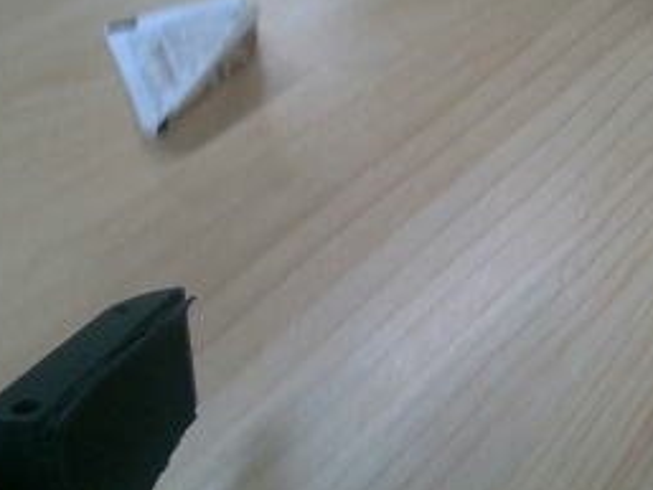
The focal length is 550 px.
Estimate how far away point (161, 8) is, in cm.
20.3
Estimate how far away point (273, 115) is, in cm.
17.7
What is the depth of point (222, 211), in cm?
15.9
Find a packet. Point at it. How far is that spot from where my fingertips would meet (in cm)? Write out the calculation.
Where the fingertips would meet: pixel (426, 316), depth ≈ 11.4 cm
Packet: pixel (181, 52), depth ≈ 17.3 cm
Forward = object depth - fingertip depth = 17.3 - 11.4 = 5.9 cm
Right of the fingertips ≈ -7.2 cm
Down from the fingertips ≈ -7.9 cm
Total distance = √(forward² + right² + down²) = √(5.9² + (-7.2)² + (-7.9)²) = 12.2 cm
